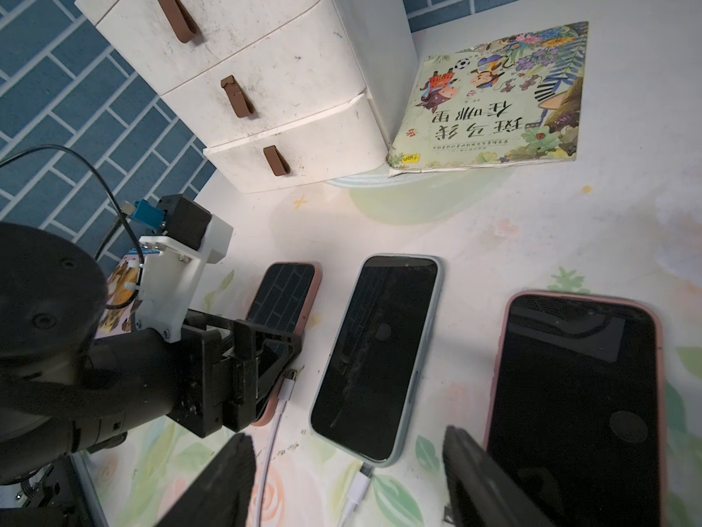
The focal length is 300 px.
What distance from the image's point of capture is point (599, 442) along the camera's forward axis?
0.151 m

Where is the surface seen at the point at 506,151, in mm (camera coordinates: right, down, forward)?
(142, -95, 281)

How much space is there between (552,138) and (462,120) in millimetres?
92

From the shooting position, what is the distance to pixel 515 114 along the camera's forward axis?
29.9 centimetres

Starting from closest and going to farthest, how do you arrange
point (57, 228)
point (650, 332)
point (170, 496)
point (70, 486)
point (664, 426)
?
point (664, 426) < point (650, 332) < point (170, 496) < point (70, 486) < point (57, 228)

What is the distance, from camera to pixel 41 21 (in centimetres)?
42.0

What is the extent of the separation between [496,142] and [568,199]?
8.8 cm

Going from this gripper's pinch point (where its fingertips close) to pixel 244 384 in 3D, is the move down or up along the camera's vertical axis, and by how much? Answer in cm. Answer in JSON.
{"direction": "down", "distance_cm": 2.0}

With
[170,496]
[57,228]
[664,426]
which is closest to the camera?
[664,426]

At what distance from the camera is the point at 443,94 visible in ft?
1.183

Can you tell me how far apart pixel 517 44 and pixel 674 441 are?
375 mm

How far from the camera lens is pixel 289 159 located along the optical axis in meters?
0.373

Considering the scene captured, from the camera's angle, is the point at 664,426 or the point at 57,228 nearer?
the point at 664,426

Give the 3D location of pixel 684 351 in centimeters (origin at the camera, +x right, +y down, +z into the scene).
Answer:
(17.7, 4.4, 16.2)

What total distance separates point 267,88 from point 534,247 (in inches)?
11.15

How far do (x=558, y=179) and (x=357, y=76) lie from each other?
0.635 feet

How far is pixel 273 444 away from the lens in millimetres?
236

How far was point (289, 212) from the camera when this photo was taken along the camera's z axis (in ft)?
1.293

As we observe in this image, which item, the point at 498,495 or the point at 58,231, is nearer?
the point at 498,495

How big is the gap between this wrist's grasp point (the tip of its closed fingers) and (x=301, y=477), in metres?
0.156

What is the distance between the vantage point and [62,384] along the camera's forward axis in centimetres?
12.2

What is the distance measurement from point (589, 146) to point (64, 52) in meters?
0.685

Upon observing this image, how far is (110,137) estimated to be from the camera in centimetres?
49.3

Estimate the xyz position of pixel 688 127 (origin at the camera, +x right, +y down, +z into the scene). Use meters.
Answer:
(0.243, -0.092, 0.225)

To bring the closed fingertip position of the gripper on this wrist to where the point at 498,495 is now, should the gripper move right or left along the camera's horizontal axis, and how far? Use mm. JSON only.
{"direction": "right", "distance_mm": 36}

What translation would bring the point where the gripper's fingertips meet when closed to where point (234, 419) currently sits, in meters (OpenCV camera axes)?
(-0.074, 0.042, 0.095)

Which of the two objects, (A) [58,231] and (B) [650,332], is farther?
(A) [58,231]
